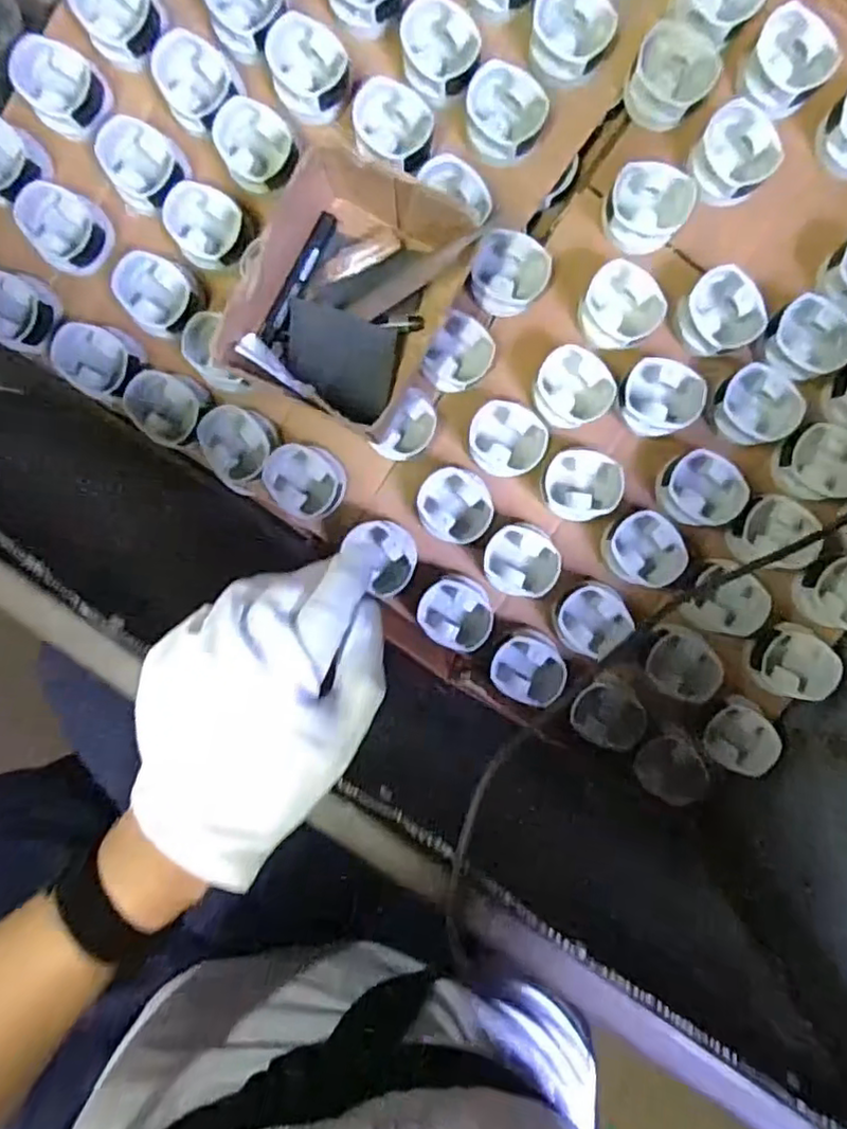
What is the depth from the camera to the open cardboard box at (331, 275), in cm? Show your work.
Opposite edges: (405, 174), (294, 398)
Real size parallel to the image plane: about 23.1 cm
Apparent size = sqrt((405 - 294)^2 + (398 - 174)^2) = 250 px
Focal length: about 660 px
Distance = focal length * real size / apparent size = 660 * 23.1 / 250 = 61.0 cm
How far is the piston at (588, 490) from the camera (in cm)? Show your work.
Opposite edges: (541, 485), (624, 485)
Real size parallel to the image plane: about 8.5 cm
Apparent size = 624 - 541 = 83 px
Distance = focal length * real size / apparent size = 660 * 8.5 / 83 = 67.6 cm
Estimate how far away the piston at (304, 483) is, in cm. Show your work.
Opposite edges: (261, 482), (346, 482)
Real size parallel to the image plane: about 8.9 cm
Apparent size = 346 - 261 = 85 px
Distance = focal length * real size / apparent size = 660 * 8.9 / 85 = 69.1 cm
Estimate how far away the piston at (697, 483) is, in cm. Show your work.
Opposite edges: (655, 489), (750, 489)
Real size parallel to the image plane: about 9.6 cm
Apparent size = 750 - 655 = 95 px
Distance = focal length * real size / apparent size = 660 * 9.6 / 95 = 66.7 cm
